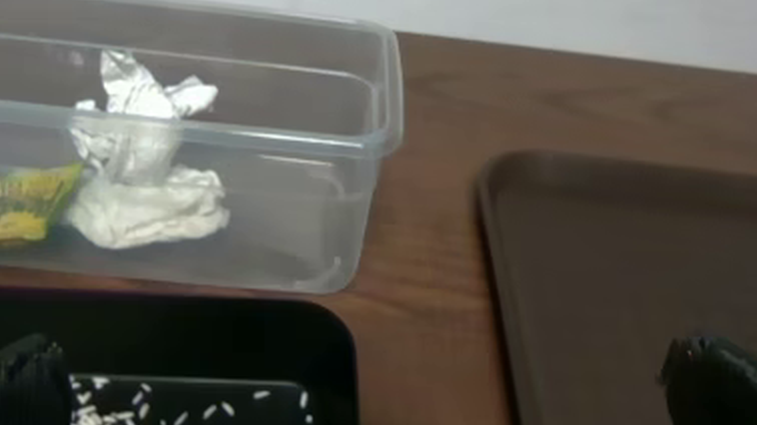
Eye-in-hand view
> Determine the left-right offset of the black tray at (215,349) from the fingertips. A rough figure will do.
62 millimetres to the left
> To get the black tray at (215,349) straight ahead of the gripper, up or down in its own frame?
Down
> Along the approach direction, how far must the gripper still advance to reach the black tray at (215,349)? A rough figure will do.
About 133 millimetres
